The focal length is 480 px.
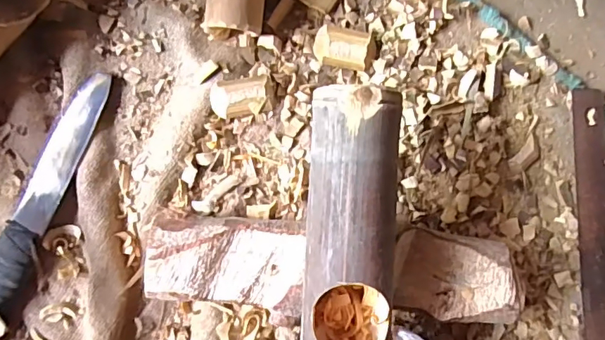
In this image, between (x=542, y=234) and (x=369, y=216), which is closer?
(x=369, y=216)

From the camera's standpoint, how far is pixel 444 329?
476mm

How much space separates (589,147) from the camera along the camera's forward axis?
1.609 ft

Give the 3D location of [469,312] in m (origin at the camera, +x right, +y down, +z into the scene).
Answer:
(0.147, 0.124, 0.424)

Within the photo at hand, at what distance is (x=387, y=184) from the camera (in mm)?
369

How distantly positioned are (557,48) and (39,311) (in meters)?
0.579

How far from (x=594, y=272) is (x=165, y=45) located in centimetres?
49.0

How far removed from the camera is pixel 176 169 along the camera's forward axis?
1.535 feet

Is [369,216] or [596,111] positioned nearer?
[369,216]

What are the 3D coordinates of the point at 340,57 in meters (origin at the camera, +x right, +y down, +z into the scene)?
(0.038, -0.114, 0.478)

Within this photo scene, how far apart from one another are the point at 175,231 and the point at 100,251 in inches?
3.52

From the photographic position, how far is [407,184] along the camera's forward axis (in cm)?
48.4

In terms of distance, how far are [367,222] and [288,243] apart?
89 mm

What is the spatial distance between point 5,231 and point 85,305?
0.096 meters

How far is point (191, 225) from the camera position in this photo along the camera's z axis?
1.371 ft

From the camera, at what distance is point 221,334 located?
1.488ft

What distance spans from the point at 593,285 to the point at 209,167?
1.319ft

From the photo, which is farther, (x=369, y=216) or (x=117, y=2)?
(x=117, y=2)

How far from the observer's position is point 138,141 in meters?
0.478

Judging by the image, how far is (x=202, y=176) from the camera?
1.559 ft

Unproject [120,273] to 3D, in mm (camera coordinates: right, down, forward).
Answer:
(-165, 93, 459)
